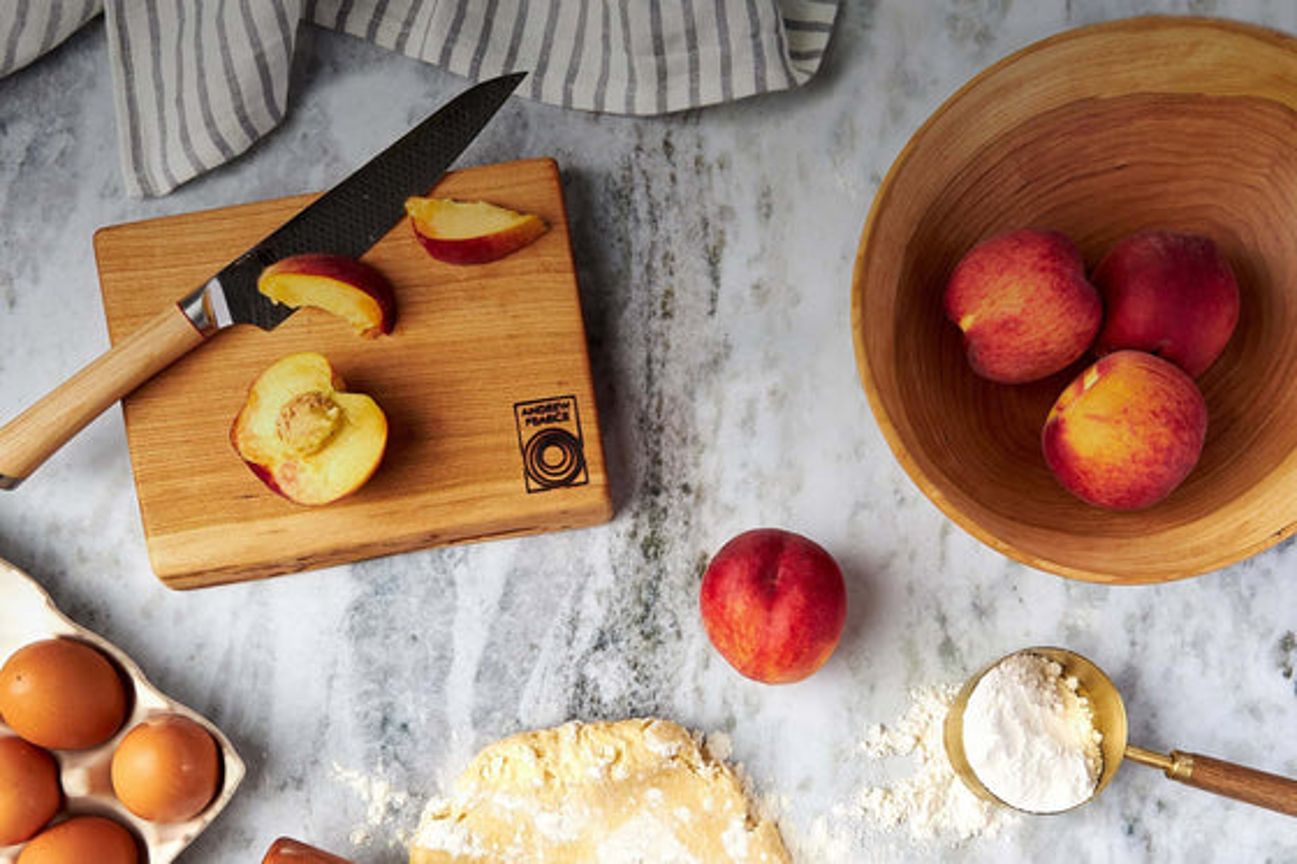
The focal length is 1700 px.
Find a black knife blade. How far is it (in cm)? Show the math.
Location: (355, 207)
Opposite edges: (195, 325), (524, 75)
Size in pixels = sqrt((524 - 195)**2 + (325 - 75)**2) = 413 px
Real size ~ 19.0 cm
Distance from the camera = focal length * real size / size in pixels = 1700 * 19.0 / 413 = 78.2 cm
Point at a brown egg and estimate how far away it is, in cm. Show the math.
Location: (165, 770)
Opposite edges: (119, 800), (214, 740)
Size in pixels = sqrt((214 - 119)**2 + (800 - 740)**2) = 112 px
Real size ~ 5.0 cm
Distance from the camera = focal length * real size / size in pixels = 1700 * 5.0 / 112 = 75.9 cm
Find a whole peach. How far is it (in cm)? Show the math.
Location: (1126, 432)
Opposite edges: (1059, 480), (1193, 383)
Size in pixels = sqrt((1193 - 1059)**2 + (480 - 383)**2) = 165 px
Real size ~ 6.8 cm
Distance from the camera = focal length * real size / size in pixels = 1700 * 6.8 / 165 = 70.1 cm
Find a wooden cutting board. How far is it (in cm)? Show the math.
Location: (424, 378)
Opposite edges: (128, 420), (587, 374)
Size in pixels = sqrt((587 - 128)**2 + (420 - 374)**2) = 461 px
Real size ~ 21.1 cm
Distance from the camera = focal length * real size / size in pixels = 1700 * 21.1 / 461 = 77.8 cm
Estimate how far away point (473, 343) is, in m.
0.785
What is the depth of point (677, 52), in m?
0.812
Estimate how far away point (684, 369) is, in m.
0.817
